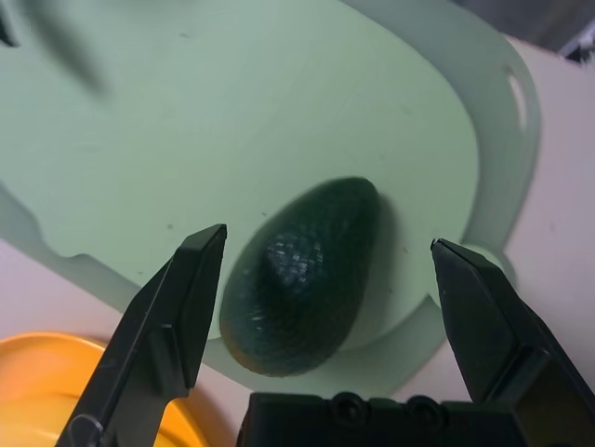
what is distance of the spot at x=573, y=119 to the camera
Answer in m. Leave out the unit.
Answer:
0.159
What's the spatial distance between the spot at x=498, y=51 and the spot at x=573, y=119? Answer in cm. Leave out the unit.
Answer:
4.4
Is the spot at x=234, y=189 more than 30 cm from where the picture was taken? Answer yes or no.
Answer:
No
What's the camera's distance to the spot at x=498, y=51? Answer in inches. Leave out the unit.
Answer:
6.4
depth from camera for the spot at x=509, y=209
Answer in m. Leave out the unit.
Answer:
0.167
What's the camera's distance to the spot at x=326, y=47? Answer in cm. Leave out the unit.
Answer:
18.0
